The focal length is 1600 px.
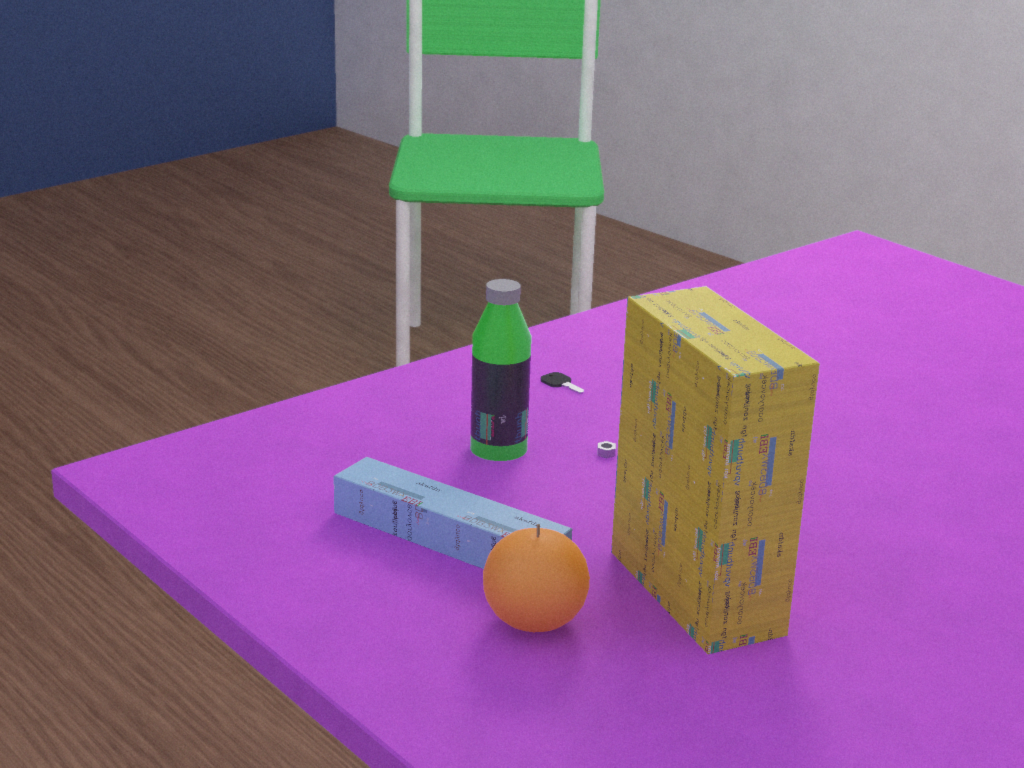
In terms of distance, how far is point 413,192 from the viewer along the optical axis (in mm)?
3226

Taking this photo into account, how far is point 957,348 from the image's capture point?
171.3 cm

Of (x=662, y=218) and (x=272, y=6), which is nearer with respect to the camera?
(x=662, y=218)

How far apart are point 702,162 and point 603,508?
299.0cm

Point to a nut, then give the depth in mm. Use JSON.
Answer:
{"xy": [606, 449], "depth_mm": 1451}

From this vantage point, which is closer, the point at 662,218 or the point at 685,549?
the point at 685,549

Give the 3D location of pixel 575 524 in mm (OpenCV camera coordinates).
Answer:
(53, 118, 1341)

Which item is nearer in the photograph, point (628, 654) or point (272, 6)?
point (628, 654)

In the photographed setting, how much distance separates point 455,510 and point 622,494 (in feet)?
0.442

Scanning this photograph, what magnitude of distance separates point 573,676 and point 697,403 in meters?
0.214

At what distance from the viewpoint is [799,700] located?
3.680ft

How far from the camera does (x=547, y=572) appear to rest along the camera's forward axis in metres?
1.151

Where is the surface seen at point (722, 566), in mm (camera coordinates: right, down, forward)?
(150, 130, 1141)

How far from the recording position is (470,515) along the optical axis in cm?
127.5

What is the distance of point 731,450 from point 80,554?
1.921 meters

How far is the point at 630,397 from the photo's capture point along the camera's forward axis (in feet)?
4.022

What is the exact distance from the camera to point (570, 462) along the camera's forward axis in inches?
56.85

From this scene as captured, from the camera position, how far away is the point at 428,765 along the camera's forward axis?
1.044m
